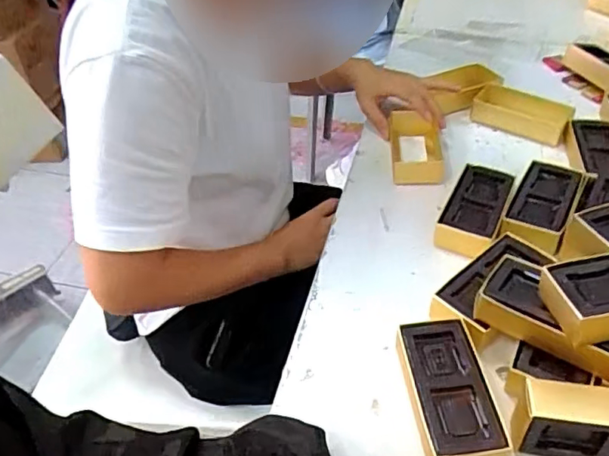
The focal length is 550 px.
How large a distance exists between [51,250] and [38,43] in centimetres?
75.7

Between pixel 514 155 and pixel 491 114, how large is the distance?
0.064 m

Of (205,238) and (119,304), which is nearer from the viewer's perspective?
(119,304)

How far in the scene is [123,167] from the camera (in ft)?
1.654

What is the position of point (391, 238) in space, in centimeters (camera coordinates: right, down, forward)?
(9.0, 1.1, 57.8)

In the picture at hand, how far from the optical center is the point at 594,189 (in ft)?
1.854

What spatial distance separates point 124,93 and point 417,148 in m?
0.370

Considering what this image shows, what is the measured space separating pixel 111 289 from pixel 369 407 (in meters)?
0.285

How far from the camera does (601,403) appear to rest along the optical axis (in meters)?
0.372

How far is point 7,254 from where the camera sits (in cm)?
200.2

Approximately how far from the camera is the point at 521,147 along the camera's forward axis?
703mm

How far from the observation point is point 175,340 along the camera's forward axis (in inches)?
28.00

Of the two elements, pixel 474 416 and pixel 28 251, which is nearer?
pixel 474 416

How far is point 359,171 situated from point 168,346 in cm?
33.5

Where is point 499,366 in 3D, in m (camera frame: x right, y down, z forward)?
(0.162, 0.115, 0.461)

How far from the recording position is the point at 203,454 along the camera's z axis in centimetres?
34.5

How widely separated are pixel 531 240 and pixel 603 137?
0.710 ft

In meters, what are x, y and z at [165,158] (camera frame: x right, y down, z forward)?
(-0.130, -0.065, 0.517)

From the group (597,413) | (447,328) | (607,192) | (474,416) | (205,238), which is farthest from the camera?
(205,238)

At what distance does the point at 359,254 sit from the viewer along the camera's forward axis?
1.845 feet

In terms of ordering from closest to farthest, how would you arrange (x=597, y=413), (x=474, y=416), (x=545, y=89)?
(x=597, y=413), (x=474, y=416), (x=545, y=89)

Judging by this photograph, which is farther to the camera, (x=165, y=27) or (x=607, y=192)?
(x=607, y=192)

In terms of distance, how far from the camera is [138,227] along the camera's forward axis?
51.5cm
